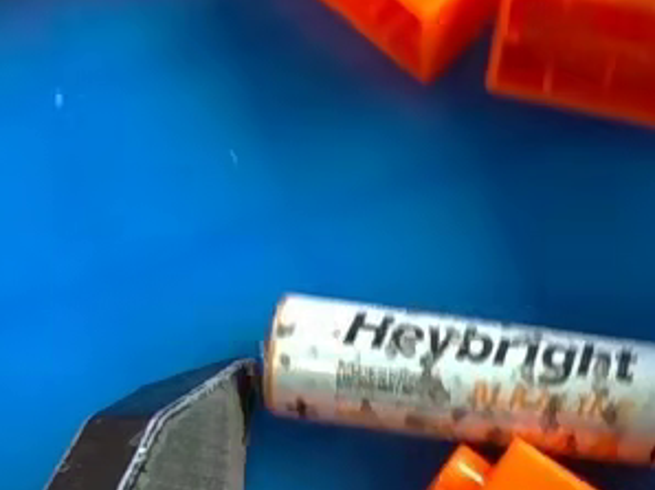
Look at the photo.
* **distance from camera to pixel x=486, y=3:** 11.9 cm
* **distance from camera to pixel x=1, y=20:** 13.2 cm
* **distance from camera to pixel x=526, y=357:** 9.8 cm
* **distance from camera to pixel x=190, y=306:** 11.5 cm
